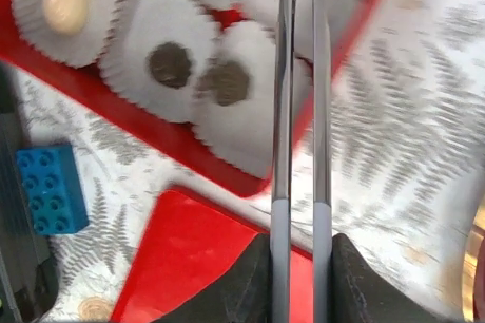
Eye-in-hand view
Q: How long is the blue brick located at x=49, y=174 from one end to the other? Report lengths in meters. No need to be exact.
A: About 0.06 m, I think.
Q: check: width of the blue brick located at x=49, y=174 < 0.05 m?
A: Yes.
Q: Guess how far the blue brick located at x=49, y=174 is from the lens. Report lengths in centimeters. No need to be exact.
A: It's roughly 32 cm from the lens.
